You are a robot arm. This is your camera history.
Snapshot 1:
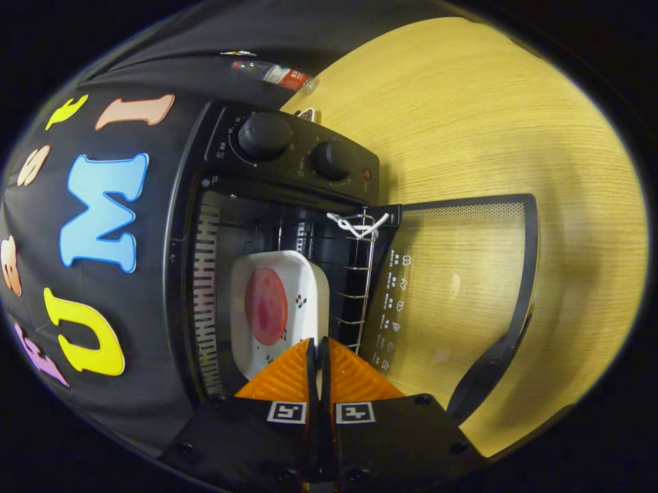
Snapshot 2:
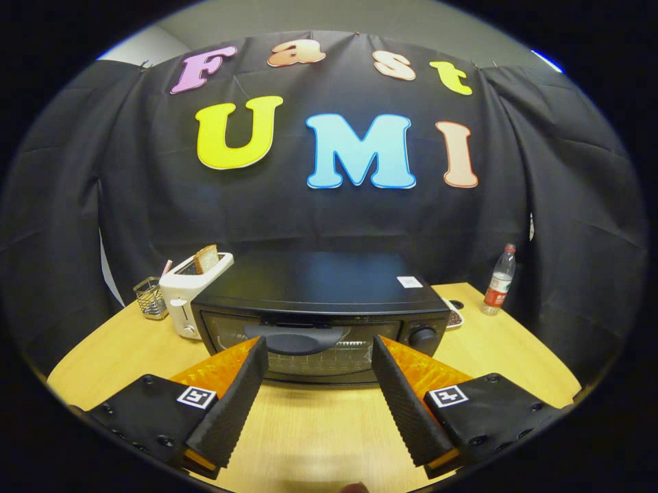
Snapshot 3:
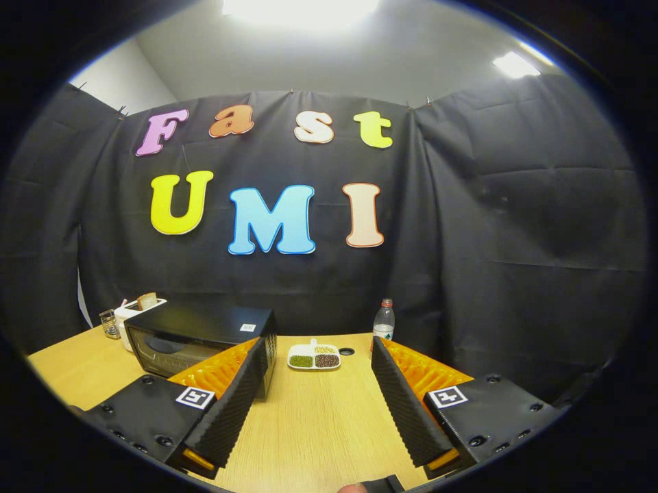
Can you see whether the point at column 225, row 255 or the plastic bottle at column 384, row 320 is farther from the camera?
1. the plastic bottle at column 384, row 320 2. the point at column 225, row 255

2

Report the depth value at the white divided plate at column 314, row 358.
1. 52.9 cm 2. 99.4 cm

1

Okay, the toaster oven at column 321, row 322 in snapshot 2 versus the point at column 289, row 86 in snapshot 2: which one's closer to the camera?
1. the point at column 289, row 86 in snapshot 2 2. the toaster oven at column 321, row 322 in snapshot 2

2

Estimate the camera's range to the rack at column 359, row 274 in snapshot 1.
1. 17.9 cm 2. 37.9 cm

1

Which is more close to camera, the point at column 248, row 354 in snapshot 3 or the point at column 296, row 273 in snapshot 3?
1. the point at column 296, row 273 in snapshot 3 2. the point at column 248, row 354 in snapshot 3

2

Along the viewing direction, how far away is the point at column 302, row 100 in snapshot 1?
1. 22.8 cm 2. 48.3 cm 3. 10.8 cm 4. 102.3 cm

2

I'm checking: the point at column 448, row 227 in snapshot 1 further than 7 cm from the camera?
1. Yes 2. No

1

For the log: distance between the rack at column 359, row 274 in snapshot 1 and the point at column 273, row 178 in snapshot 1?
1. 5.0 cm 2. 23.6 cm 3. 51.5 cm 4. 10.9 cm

4

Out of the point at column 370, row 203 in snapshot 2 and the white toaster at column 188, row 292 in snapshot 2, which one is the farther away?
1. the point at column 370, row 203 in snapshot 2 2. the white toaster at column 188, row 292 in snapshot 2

1

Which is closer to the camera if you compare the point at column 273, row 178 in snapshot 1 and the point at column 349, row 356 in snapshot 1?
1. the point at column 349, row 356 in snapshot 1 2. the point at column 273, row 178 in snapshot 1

1

